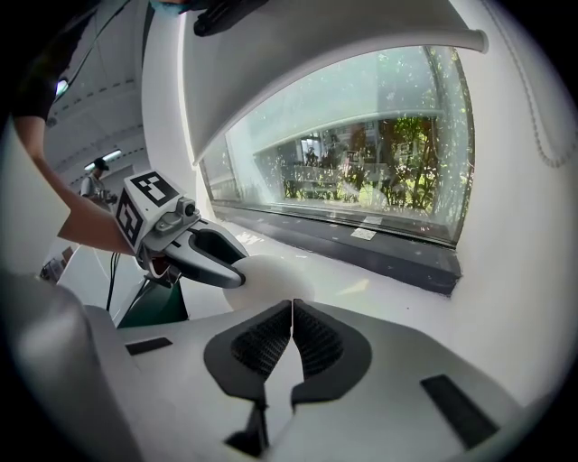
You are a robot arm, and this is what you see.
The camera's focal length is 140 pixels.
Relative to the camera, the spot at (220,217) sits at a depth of 70.9 cm.
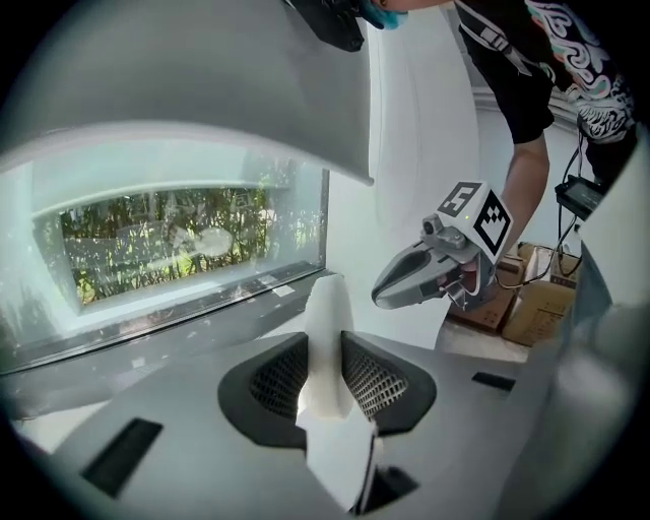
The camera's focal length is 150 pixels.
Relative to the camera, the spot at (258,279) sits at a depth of 40.3 cm.
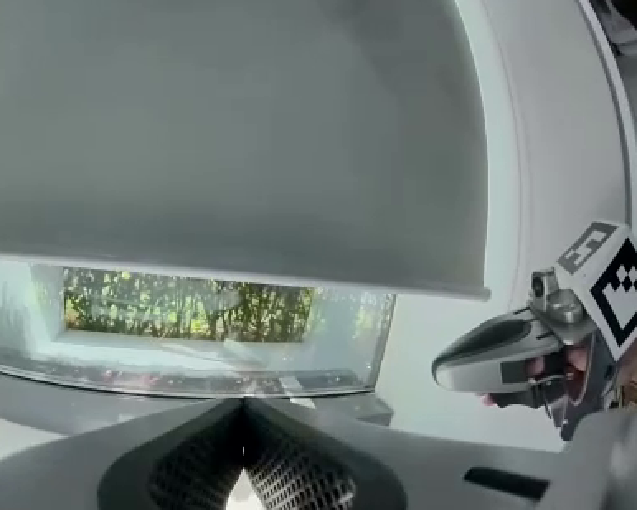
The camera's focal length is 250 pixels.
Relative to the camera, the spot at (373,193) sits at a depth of 30.7 cm.
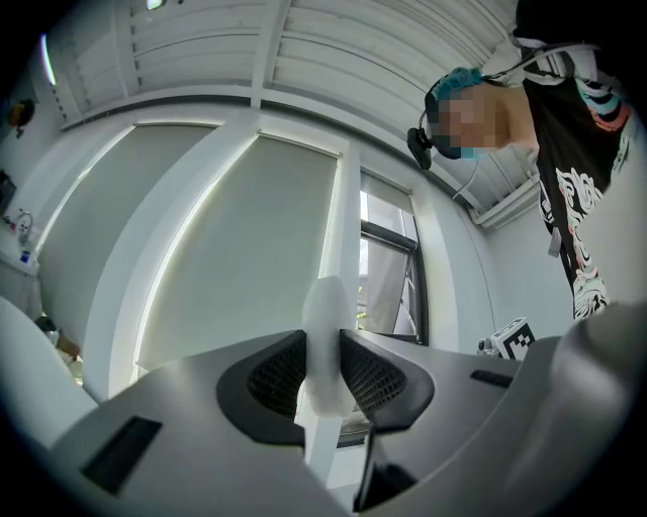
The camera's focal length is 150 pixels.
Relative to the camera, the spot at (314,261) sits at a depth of 85.2 cm.
